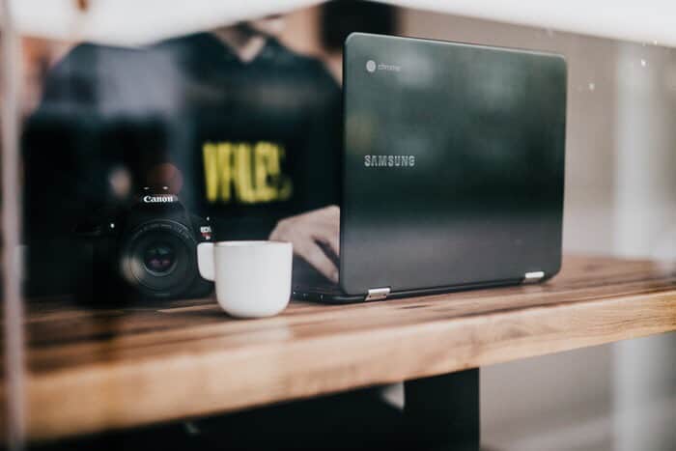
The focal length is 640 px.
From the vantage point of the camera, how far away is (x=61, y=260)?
86 cm

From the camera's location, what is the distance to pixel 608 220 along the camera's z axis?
159cm

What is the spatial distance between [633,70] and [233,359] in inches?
54.3

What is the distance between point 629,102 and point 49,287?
136cm

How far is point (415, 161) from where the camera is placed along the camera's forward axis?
2.20ft

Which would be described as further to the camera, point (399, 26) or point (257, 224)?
point (399, 26)

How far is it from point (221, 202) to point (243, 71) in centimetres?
37

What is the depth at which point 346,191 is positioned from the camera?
631 millimetres

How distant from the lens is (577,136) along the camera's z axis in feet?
4.34

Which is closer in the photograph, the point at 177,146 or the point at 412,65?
the point at 412,65

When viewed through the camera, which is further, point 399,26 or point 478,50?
point 399,26

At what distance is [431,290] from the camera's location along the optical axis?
2.31 ft

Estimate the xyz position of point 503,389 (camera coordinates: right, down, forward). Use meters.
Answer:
(0.37, 0.36, 1.42)

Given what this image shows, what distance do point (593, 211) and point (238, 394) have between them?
1.33 meters

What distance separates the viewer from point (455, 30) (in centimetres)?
146

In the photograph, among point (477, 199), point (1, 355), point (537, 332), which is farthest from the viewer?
point (477, 199)

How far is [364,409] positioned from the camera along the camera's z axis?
3.27 ft

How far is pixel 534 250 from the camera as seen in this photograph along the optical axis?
0.78m

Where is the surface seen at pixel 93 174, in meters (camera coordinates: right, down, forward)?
(-0.55, -0.12, 1.44)

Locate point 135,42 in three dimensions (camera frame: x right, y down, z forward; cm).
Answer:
(-50, -46, 160)

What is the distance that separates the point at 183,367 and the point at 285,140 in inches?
55.7

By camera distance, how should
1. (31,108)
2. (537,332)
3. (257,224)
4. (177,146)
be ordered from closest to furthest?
(537,332), (257,224), (31,108), (177,146)

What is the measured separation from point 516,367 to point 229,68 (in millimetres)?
1061
